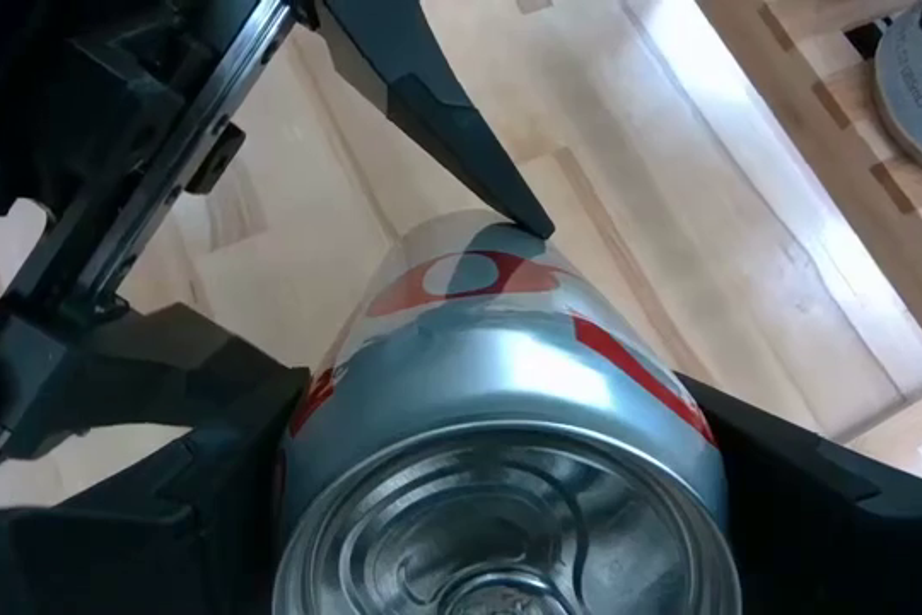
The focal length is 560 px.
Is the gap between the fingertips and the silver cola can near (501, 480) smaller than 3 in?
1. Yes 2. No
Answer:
1.
